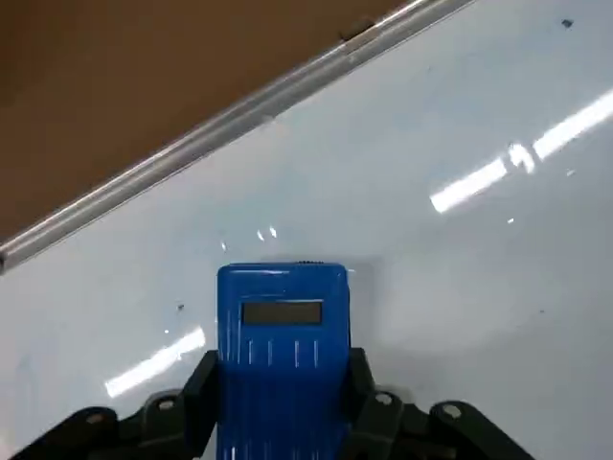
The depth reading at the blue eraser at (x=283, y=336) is 0.131 meters.
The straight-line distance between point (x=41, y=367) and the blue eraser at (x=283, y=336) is 0.159 meters.
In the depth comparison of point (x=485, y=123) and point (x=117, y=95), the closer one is point (x=485, y=123).
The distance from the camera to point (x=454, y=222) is 0.165 meters.
